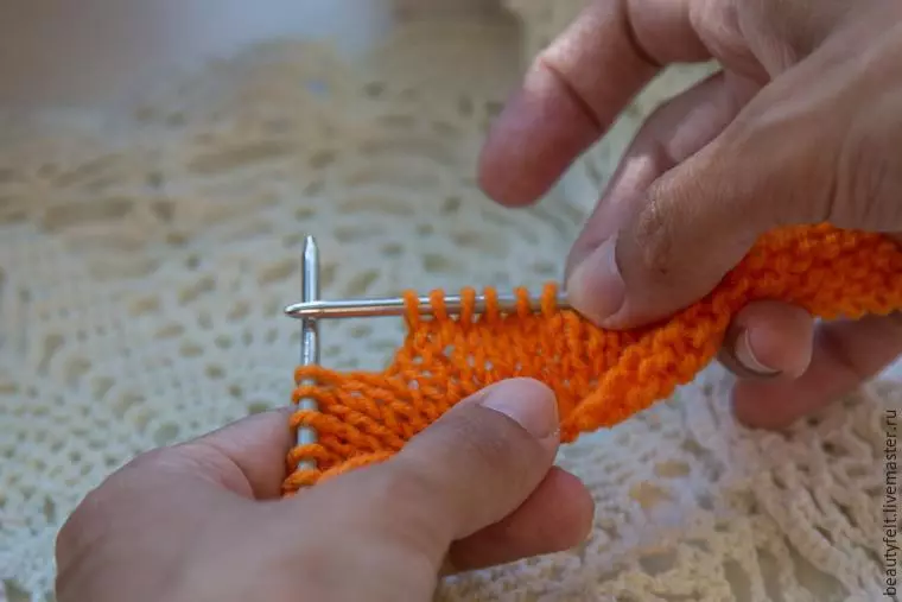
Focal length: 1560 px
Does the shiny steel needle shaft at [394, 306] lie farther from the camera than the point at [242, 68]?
No.
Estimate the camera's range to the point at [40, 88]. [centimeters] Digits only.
45.8
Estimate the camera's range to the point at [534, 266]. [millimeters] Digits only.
420
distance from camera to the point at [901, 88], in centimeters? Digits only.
29.4
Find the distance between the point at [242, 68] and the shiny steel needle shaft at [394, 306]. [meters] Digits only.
0.133
